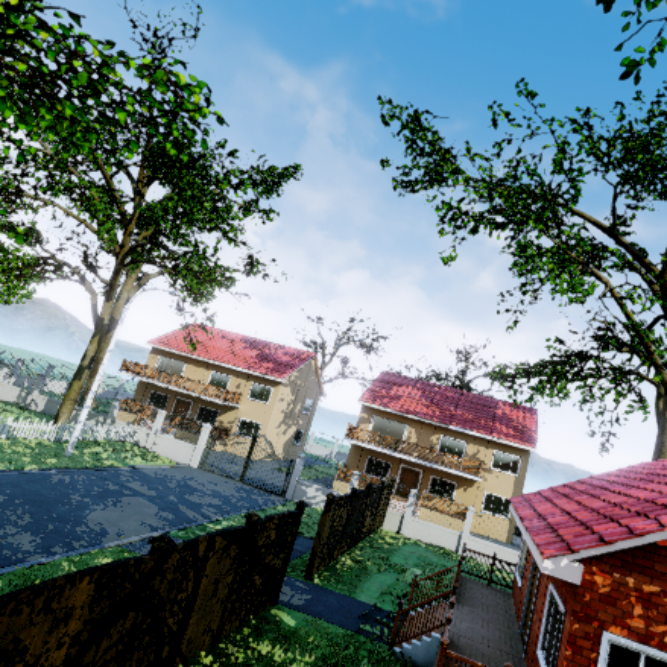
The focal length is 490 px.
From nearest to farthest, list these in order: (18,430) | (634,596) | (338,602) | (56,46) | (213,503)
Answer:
1. (56,46)
2. (634,596)
3. (338,602)
4. (213,503)
5. (18,430)

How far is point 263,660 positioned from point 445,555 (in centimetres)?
1584

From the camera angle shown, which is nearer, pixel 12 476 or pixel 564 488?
pixel 564 488

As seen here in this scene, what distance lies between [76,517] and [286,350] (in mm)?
30277

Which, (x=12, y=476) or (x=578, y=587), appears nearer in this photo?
(x=578, y=587)

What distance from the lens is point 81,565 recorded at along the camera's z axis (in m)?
12.7

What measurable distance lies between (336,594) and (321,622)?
220 centimetres

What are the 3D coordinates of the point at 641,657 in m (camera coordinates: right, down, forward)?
(4.96, 5.17, 7.49)

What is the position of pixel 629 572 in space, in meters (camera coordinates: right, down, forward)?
(4.97, 3.97, 7.77)

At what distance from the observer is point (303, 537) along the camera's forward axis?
20.8 meters

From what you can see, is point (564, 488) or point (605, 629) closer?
point (605, 629)

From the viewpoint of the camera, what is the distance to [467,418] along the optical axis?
1442 inches

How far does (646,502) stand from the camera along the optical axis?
961 centimetres

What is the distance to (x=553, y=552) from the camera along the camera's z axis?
315 inches

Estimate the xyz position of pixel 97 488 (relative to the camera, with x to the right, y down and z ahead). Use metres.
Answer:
(-9.06, 6.04, 20.41)

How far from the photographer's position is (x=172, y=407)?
1709 inches

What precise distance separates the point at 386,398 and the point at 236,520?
1966 centimetres

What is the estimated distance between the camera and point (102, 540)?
1520cm

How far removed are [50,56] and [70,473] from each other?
69.9 feet

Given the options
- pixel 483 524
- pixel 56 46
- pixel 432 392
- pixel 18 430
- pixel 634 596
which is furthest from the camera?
pixel 432 392

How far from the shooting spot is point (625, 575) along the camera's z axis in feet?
25.5

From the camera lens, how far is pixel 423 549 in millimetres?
23892

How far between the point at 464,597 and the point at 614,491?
5853 mm
